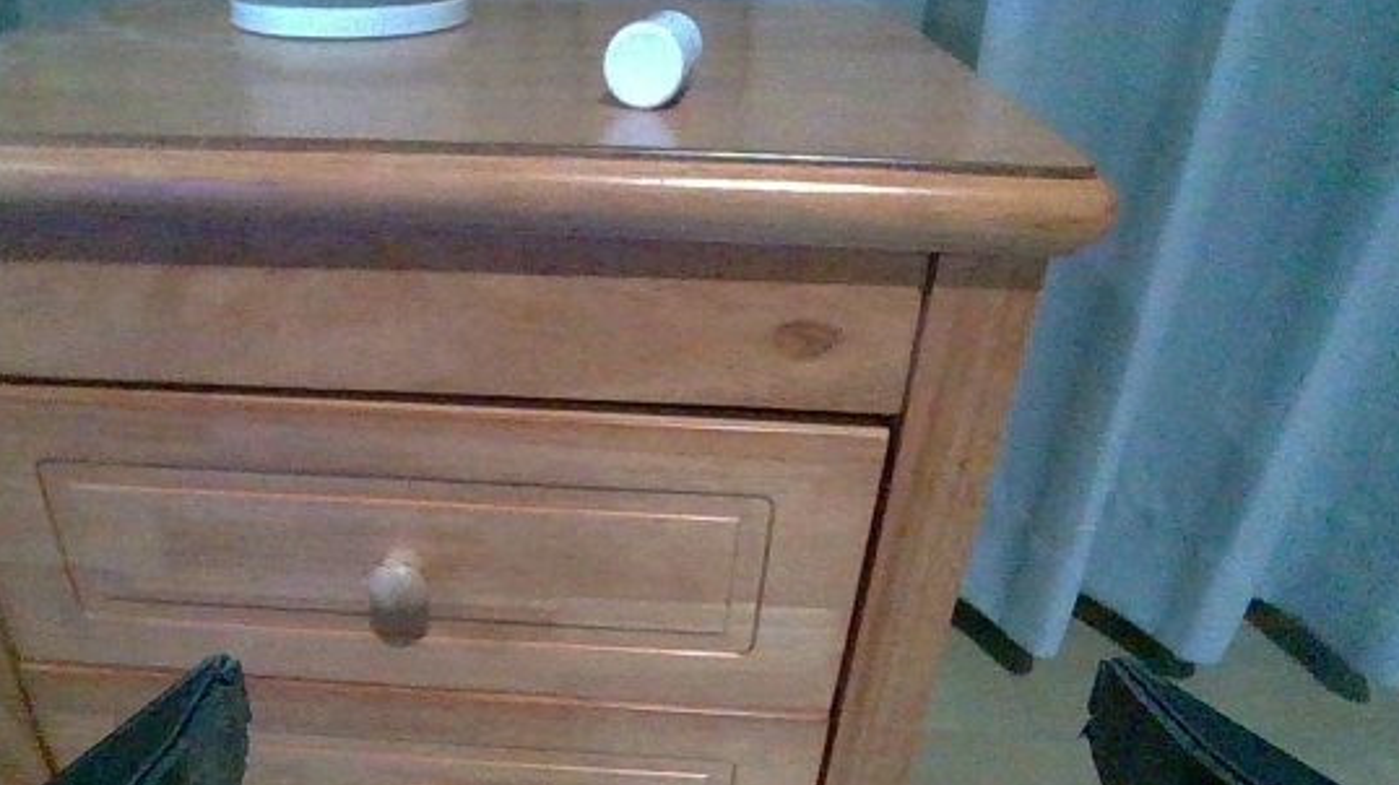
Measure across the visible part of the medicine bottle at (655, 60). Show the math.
Real size ~ 3.1 cm
Edges: (613, 39), (687, 76)
Size in pixels = sqrt((687 - 613)**2 + (76 - 39)**2) = 83 px
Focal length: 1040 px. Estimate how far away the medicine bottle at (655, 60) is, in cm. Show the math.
Depth = focal length * real size / size in pixels = 1040 * 3.1 / 83 = 38.8 cm
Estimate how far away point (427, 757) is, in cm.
50.0
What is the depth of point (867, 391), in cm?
37.8
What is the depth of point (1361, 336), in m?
0.71
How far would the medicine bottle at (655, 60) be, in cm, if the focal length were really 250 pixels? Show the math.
Depth = focal length * real size / size in pixels = 250 * 3.1 / 83 = 9.3 cm
